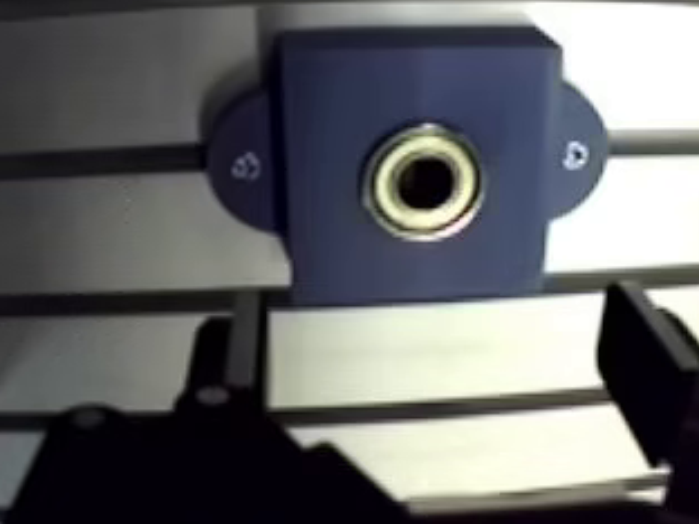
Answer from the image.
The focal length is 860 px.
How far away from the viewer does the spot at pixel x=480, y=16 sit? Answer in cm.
23.7 centimeters
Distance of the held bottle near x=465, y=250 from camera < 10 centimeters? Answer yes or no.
I can't find the held bottle in this picture.
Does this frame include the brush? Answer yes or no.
no
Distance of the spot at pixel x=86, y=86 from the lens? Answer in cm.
23.6 centimeters
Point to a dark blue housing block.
x=330, y=110
